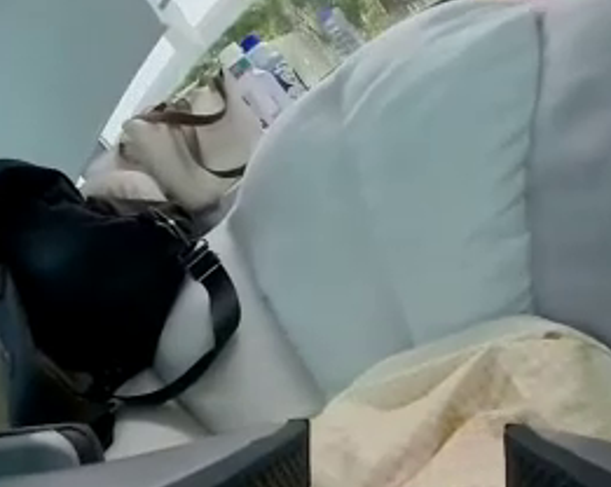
Seen from the camera, of the spot at pixel <371, 293> and the spot at pixel <504, 47> the further one is the spot at pixel <371, 293>.
Between the spot at pixel <239, 99> and the spot at pixel <609, 90>, the nearer to the camera turns out to be the spot at pixel <609, 90>.
From the viewpoint of this photo, the spot at pixel <607, 59> is 0.134 meters away.
